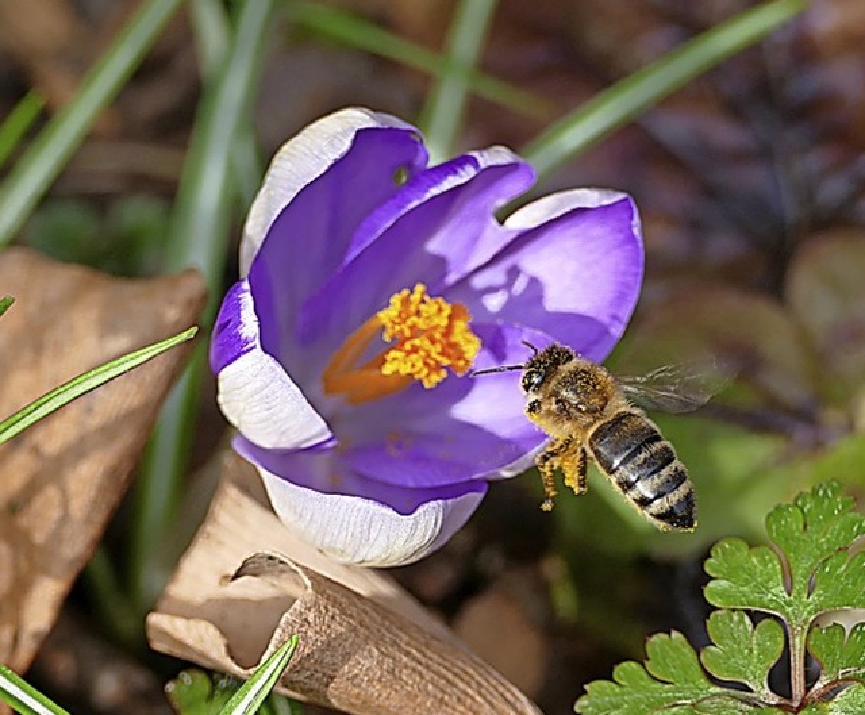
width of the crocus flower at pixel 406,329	2.6 cm
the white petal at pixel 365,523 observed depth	11.1 cm
